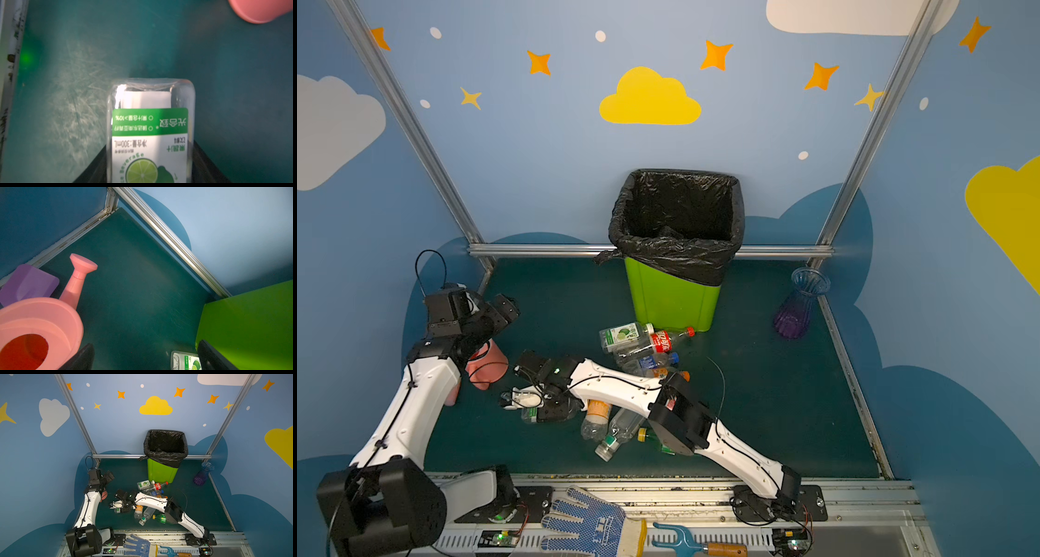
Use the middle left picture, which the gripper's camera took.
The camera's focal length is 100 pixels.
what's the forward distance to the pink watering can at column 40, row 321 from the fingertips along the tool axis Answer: Approx. 1.3 inches.
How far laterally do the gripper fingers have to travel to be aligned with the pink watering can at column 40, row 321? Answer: 5.1 inches left.
